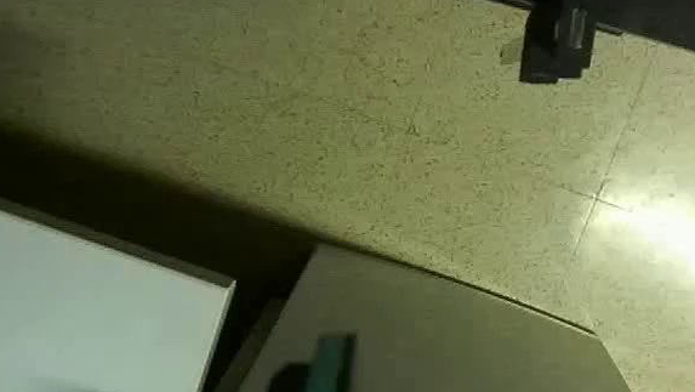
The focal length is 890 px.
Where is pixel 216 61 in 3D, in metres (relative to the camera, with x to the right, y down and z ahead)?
(-0.198, -0.205, 1.426)

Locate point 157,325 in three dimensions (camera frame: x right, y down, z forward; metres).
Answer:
(-0.150, 0.104, 0.721)

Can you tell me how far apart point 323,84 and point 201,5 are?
0.709 feet

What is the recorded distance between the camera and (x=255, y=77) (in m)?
1.421

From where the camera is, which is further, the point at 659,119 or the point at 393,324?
the point at 659,119

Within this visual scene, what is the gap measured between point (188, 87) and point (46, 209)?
308 mm

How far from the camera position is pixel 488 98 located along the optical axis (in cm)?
138.2

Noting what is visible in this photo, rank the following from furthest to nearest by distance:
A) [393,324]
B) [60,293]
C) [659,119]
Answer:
[659,119]
[393,324]
[60,293]

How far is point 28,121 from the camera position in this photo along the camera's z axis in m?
1.476

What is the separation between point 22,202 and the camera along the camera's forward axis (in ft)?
4.903

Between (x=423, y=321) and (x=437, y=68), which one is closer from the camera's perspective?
(x=423, y=321)

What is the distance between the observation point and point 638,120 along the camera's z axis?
1.355 meters

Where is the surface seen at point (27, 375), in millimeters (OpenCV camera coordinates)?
(-258, 147, 742)

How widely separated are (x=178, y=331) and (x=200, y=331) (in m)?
0.018

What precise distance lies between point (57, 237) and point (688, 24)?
0.499 metres

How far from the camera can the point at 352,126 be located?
4.638 ft

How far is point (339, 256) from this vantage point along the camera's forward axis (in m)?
1.384

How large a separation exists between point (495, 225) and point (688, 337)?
14.44 inches

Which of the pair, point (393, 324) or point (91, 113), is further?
point (91, 113)

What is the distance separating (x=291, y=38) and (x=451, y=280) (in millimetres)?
452

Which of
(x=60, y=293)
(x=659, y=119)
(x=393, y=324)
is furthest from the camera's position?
(x=659, y=119)

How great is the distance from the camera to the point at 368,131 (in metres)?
1.412

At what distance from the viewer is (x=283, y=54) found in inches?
55.54
